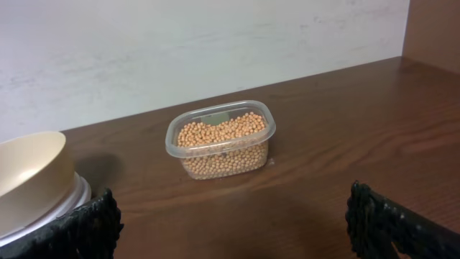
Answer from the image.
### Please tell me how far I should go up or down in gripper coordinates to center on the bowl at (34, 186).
You'd move 9.9 cm down.

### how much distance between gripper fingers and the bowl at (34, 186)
It's 28.0 cm.

